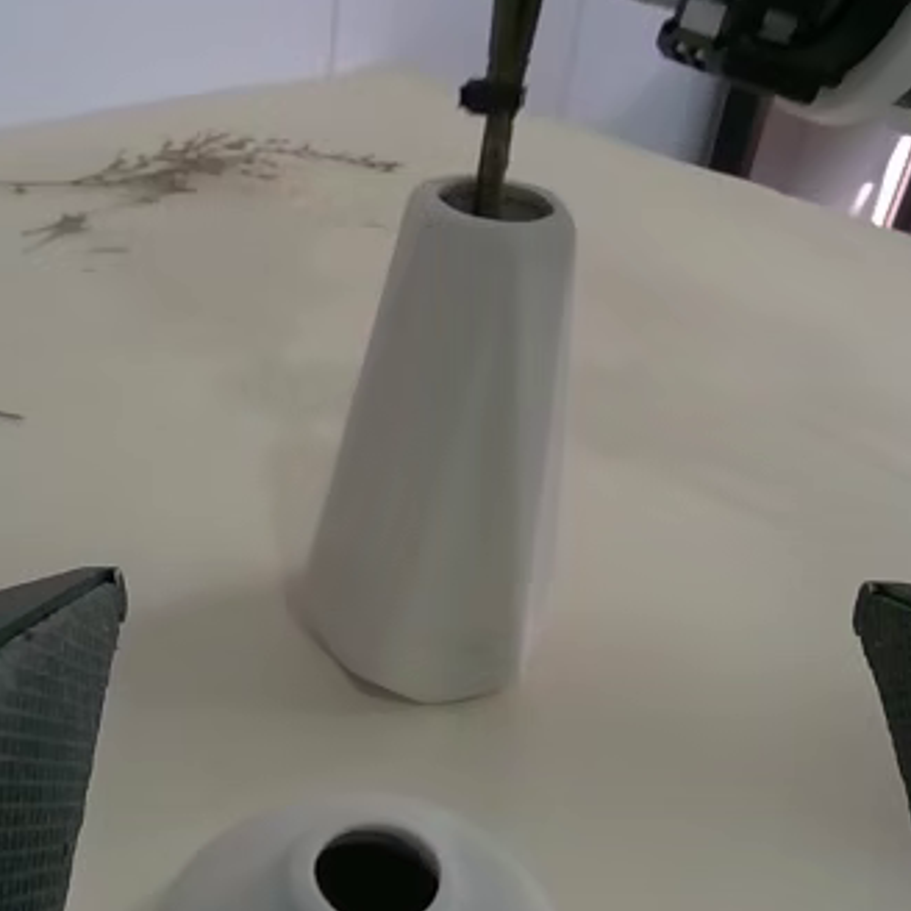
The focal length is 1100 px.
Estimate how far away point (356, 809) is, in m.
0.17
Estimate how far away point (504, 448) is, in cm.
27.4
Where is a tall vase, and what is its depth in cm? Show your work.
Location: (434, 540)
Endpoints: (396, 692), (530, 190)
Size in pixels = sqrt((530 - 396)^2 + (692 - 190)^2) = 520 px
Physical size ≈ 13.9 cm
Depth = focal length * physical size / size in pixels = 1100 * 13.9 / 520 = 29.4 cm
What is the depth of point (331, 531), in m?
0.31
